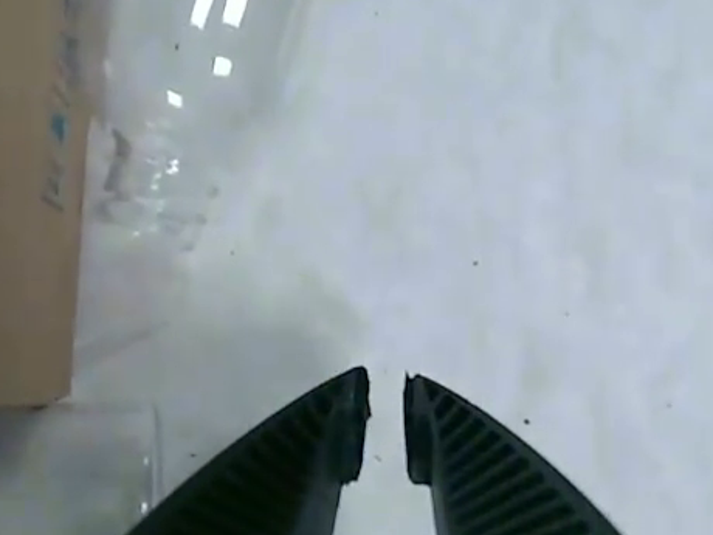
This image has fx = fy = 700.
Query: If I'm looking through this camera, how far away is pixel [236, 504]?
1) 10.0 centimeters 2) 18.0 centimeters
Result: 1
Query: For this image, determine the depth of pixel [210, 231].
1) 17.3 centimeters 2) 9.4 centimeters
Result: 1
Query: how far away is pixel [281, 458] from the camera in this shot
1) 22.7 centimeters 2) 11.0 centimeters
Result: 2
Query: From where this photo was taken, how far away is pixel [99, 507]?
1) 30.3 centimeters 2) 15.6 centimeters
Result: 2
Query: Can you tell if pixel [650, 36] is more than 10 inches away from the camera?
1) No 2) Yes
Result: 1
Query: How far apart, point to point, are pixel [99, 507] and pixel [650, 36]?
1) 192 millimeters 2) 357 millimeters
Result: 1
